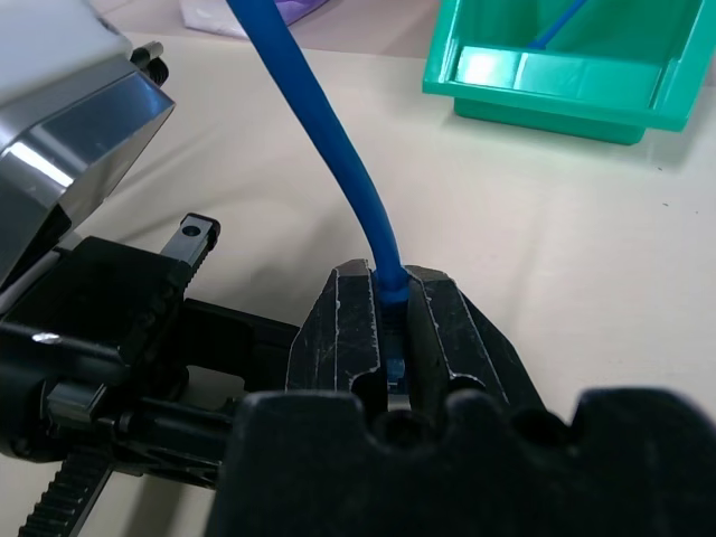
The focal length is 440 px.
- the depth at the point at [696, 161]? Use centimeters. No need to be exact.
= 18
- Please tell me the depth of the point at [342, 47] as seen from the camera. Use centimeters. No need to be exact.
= 30
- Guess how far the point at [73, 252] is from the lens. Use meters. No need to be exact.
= 0.12
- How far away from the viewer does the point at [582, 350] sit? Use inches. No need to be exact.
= 5
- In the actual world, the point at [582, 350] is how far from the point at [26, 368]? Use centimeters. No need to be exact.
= 15
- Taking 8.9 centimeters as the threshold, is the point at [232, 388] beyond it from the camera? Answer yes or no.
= yes
